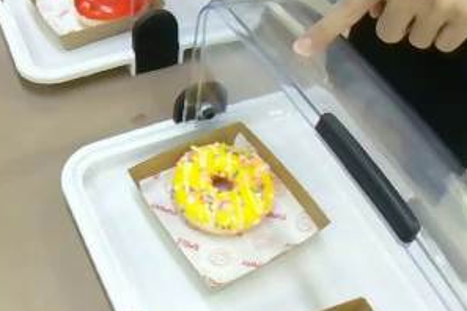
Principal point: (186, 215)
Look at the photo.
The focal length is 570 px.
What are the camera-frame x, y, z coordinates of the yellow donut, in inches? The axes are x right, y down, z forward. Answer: (1.3, -1.1, 20.1)
